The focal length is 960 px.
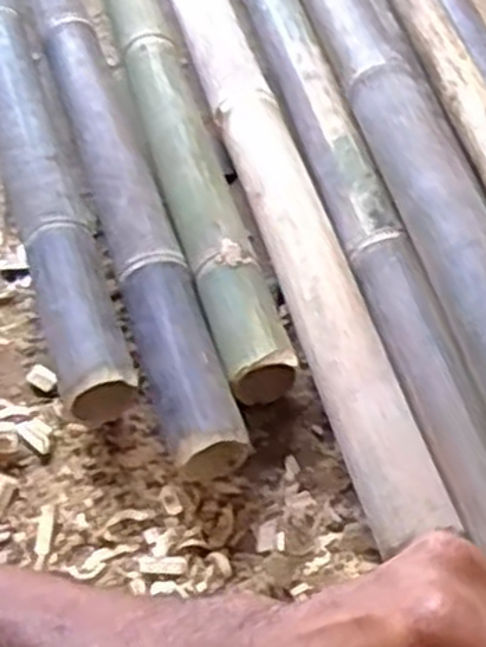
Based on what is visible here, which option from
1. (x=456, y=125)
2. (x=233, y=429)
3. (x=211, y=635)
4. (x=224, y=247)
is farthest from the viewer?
(x=456, y=125)

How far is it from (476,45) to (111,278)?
504 mm

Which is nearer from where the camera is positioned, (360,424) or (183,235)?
(360,424)

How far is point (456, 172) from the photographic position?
89.1 cm

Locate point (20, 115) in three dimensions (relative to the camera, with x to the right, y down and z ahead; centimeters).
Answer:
(-23.3, -21.7, 99.5)

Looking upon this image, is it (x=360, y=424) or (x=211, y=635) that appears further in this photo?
(x=360, y=424)

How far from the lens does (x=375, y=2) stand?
112.0 cm

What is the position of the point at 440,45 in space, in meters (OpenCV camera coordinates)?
(0.219, -0.308, 1.040)

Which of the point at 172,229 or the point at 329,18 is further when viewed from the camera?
the point at 329,18

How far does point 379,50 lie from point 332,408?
40.9 centimetres

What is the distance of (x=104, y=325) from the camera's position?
33.99 inches

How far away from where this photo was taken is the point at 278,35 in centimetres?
111.4

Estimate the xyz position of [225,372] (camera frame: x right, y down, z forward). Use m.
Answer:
(-0.015, 0.042, 0.835)

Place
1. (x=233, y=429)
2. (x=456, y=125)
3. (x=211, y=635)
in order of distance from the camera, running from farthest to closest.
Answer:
(x=456, y=125)
(x=233, y=429)
(x=211, y=635)

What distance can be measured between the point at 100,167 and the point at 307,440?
1.170 feet

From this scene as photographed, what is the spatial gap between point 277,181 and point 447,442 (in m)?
0.313

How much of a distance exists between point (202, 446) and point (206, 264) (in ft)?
0.639

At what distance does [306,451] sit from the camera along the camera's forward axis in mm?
851

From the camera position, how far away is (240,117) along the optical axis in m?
1.026

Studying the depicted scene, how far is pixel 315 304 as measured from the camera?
34.20 inches

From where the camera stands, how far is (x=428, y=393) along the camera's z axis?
32.24 inches

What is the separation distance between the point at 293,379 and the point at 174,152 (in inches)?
10.90

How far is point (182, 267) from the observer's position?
0.899 m
